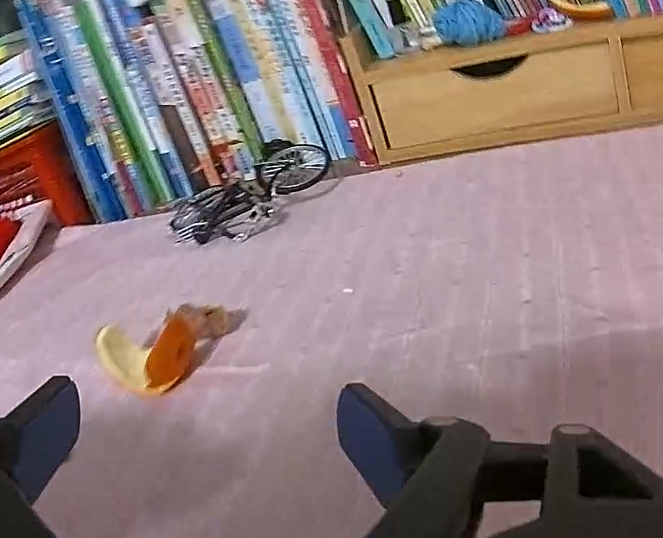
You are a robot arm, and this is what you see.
Find the distance between pixel (136, 128) and the camera. -> Somewhere near 0.660 m.
Pixel (614, 313) vs pixel (484, 4), which is nearer the lens? -> pixel (614, 313)
Does pixel (474, 289) appear closer to the camera than pixel (552, 509) in this picture? Write 1 for yes and 0 for no. -> 0
Estimate the distance between the camera and pixel (356, 260). -> 0.440 m or so.
